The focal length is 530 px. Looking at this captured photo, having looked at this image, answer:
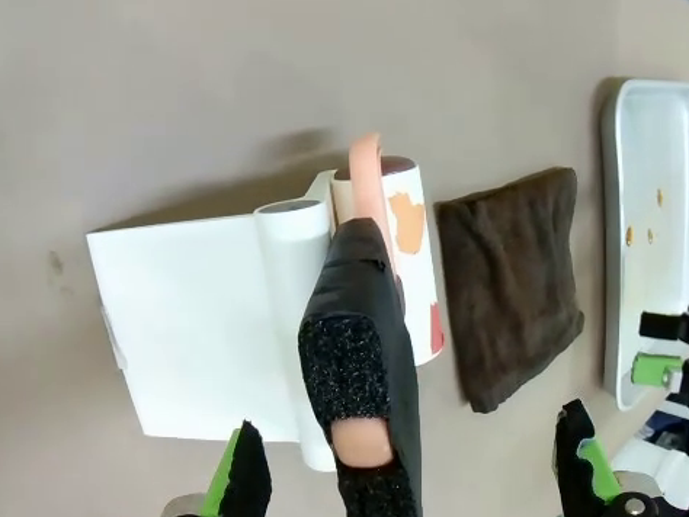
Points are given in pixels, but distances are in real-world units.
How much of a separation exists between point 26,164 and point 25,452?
0.133 meters

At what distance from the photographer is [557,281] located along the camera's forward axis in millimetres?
414

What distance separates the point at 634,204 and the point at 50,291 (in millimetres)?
547

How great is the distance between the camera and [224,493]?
10.3 centimetres

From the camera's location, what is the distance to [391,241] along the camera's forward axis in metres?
0.237

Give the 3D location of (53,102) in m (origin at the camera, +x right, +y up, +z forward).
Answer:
(-0.127, 0.068, 0.199)

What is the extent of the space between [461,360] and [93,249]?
0.857ft

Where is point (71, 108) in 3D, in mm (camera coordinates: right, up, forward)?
(-120, 66, 204)

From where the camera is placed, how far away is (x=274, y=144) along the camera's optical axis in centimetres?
26.6

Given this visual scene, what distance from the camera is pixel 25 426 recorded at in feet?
0.680

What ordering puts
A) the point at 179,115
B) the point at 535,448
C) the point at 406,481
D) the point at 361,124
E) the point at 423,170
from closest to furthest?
the point at 406,481
the point at 179,115
the point at 361,124
the point at 423,170
the point at 535,448

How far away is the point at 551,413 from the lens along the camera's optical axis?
47.0cm

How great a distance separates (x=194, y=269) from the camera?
0.675 ft

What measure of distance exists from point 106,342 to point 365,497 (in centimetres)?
15.2

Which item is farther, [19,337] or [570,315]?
[570,315]

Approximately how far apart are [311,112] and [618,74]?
37.4 centimetres

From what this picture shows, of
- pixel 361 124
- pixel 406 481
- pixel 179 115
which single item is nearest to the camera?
pixel 406 481

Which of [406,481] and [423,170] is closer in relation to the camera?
[406,481]

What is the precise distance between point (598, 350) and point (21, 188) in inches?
20.87

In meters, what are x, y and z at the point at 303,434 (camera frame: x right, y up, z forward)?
(-0.017, -0.072, 0.206)

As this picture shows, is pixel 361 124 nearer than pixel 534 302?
Yes

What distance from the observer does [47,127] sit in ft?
0.654

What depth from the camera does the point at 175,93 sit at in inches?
9.11
